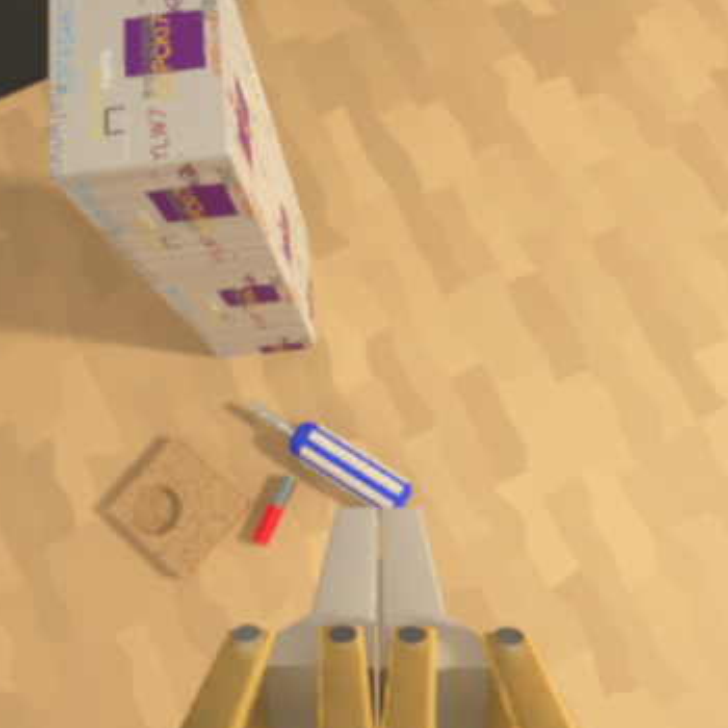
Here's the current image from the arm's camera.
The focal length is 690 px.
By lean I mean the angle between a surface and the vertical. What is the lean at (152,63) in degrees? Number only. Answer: 90
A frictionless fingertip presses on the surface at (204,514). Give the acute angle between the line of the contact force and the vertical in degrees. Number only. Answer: 0
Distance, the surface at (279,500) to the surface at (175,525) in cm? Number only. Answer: 7
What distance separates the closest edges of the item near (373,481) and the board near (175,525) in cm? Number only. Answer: 4
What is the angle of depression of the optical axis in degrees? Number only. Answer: 74
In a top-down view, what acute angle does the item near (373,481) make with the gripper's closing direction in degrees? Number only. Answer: 32
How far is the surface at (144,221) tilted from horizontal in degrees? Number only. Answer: 90
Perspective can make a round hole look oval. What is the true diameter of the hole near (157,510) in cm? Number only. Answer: 3
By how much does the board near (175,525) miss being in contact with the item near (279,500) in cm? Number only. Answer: 1
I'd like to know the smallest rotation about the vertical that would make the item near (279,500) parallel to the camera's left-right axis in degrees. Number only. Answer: 65
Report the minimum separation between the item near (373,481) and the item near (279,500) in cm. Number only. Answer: 1
